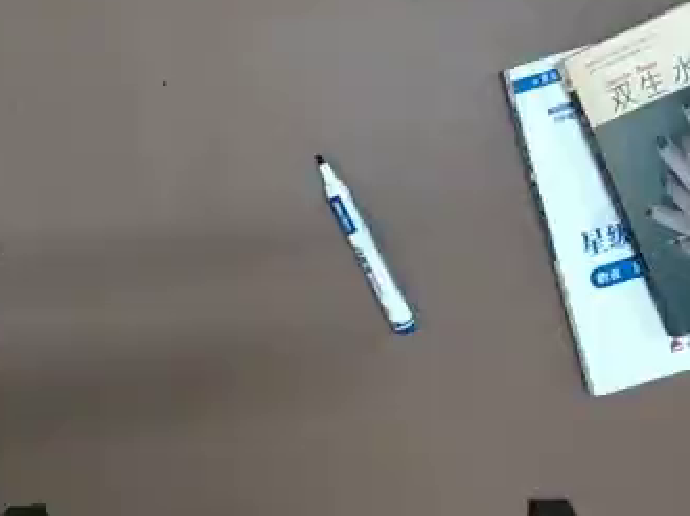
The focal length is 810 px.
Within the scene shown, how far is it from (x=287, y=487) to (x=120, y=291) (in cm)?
18.4

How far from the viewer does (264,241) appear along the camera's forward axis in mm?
562

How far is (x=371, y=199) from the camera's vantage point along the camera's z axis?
1.842 ft

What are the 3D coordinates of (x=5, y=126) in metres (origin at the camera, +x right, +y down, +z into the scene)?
(-0.231, -0.090, 0.544)

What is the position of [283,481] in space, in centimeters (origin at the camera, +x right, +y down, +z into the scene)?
(-4.4, 16.0, 58.6)

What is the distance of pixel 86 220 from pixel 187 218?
2.71 inches

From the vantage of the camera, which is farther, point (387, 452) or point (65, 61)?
point (387, 452)

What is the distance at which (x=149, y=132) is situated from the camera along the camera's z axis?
0.549 meters

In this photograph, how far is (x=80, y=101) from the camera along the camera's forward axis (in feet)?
1.784

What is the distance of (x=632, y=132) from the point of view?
0.538m

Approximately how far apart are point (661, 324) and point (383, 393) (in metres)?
0.202

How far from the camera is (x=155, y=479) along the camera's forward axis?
0.582 m

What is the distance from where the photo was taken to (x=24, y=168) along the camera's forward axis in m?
0.548

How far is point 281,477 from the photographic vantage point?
0.586 m

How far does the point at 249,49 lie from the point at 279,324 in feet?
0.628

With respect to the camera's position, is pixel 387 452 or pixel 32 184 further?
pixel 387 452

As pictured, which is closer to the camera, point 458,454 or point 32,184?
point 32,184

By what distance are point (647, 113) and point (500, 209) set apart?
0.116 m

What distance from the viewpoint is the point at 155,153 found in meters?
0.551

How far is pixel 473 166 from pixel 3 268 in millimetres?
333

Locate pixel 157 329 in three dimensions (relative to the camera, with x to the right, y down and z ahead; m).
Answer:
(-0.131, 0.049, 0.567)
